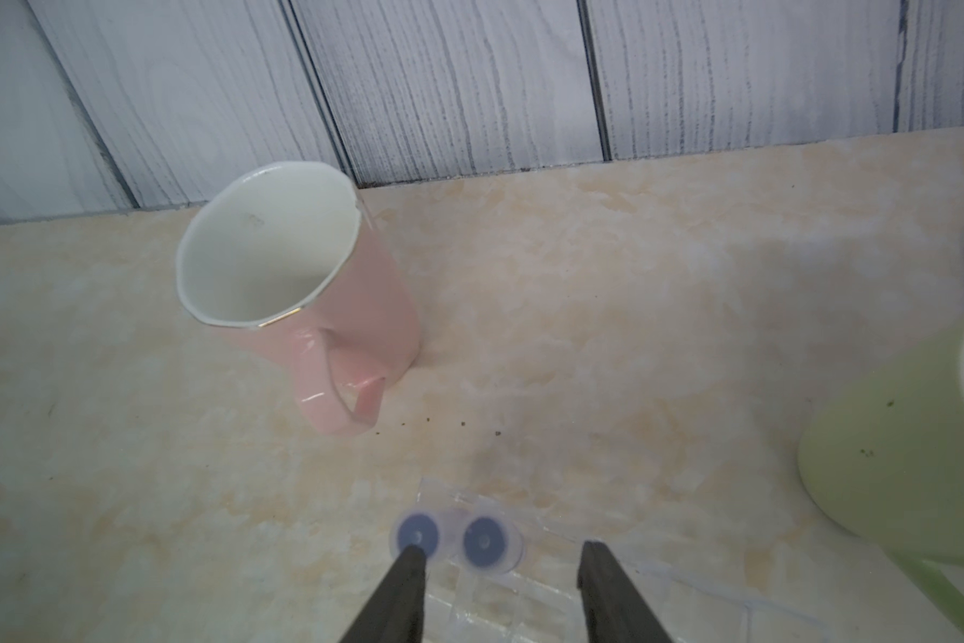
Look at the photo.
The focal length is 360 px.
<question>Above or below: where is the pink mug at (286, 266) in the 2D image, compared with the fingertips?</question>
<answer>Above.</answer>
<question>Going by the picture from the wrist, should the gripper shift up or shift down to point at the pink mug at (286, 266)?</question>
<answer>Up.</answer>
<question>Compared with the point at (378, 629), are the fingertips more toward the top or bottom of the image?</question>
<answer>Top.</answer>
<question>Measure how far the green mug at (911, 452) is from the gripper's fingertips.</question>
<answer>14.6 centimetres.</answer>
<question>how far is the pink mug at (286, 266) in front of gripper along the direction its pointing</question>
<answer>12.4 centimetres.</answer>
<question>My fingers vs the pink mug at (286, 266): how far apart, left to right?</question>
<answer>11.5 centimetres to the left.</answer>
